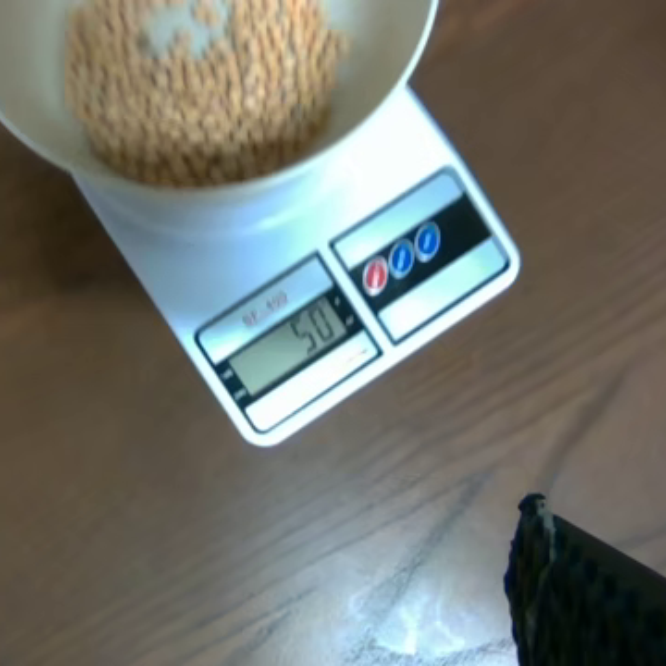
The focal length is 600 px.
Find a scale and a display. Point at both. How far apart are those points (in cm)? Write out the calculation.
Scale: pixel (302, 298), depth ≈ 26.8 cm
Display: pixel (309, 333), depth ≈ 26.9 cm
Difference in the image plane ≈ 1.6 cm
Depth difference = 26.9 − 26.8 = 0.1 cm
Distance = √(difference in the image plane² + depth difference²) = √(1.6² + 0.1²) = 1.6 cm
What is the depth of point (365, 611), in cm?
27.3
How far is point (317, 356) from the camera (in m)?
0.269
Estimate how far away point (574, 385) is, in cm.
28.4
